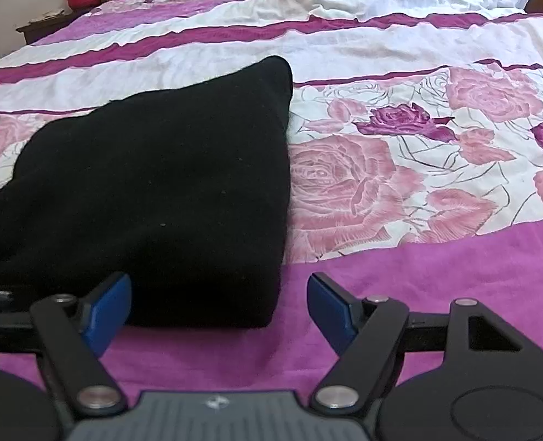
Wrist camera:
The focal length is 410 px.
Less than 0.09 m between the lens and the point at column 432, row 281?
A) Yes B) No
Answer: B
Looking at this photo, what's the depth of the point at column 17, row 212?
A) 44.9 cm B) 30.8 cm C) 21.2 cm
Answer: C
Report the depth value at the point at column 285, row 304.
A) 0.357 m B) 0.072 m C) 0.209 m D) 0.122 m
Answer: C
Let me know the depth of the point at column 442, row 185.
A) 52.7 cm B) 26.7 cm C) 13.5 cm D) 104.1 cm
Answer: B
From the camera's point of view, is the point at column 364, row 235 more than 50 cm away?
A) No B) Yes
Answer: A
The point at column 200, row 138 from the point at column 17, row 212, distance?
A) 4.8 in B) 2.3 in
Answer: A
